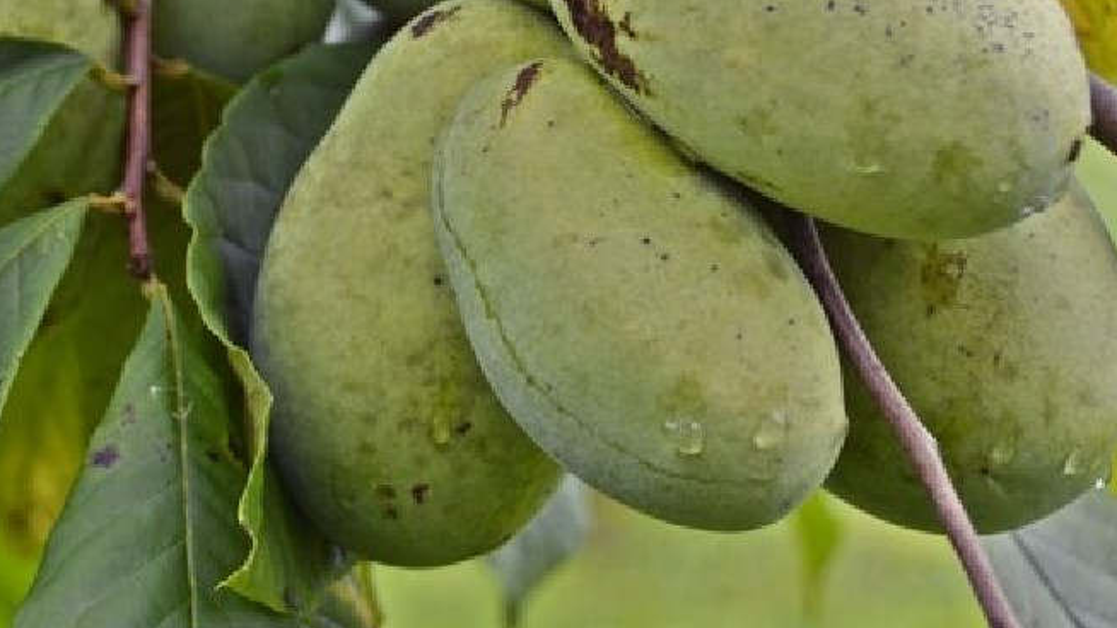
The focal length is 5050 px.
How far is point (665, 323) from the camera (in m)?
0.899
